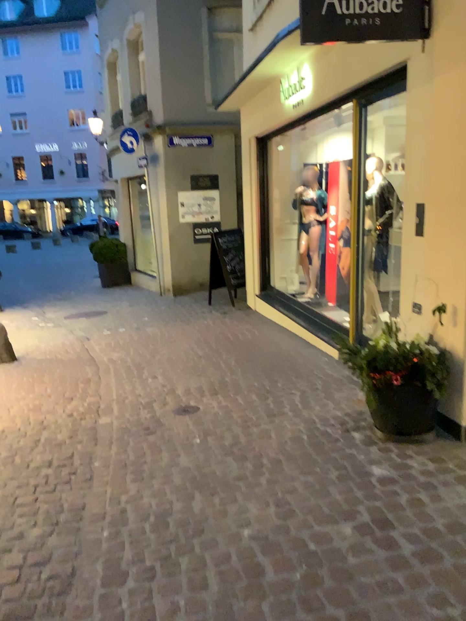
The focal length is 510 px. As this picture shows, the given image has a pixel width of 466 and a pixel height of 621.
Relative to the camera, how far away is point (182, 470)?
112 inches

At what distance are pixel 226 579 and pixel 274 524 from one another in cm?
40

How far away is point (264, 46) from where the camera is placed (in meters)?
4.83

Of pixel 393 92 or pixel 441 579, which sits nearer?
pixel 441 579

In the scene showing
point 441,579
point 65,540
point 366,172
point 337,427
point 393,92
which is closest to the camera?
point 441,579

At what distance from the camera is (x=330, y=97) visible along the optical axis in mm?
4480

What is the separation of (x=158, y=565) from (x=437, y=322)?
2108mm

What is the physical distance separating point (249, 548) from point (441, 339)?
5.72 feet

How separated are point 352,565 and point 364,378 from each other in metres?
1.35

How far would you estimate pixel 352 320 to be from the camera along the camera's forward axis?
4.63 metres

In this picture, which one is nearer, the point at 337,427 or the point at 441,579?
the point at 441,579

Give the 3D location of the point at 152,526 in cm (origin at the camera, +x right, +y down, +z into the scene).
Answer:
(-36, 100, 232)

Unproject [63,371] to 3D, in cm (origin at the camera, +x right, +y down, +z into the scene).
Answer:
(-162, 65, 494)

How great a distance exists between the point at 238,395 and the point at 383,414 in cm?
129

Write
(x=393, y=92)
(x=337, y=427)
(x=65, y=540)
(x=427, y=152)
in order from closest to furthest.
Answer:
(x=65, y=540)
(x=427, y=152)
(x=337, y=427)
(x=393, y=92)

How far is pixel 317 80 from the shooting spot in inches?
177

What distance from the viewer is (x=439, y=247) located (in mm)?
3029

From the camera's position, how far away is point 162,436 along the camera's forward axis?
332 cm

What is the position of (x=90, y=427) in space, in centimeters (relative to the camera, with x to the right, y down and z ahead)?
(-98, 85, 355)

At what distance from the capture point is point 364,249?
4.38 meters

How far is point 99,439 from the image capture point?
3.34 meters

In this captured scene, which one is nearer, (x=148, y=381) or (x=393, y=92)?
(x=393, y=92)

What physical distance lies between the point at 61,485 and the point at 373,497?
5.30 feet
